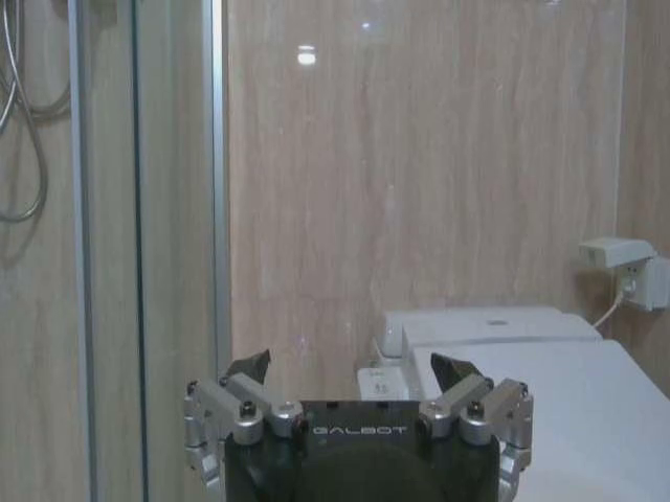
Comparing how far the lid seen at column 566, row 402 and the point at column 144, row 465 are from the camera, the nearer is the point at column 144, row 465.
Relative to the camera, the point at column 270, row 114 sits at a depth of 87cm.
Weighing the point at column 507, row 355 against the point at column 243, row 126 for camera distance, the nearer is the point at column 507, row 355.
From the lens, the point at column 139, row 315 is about 45cm away.
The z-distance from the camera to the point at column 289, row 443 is 12cm.
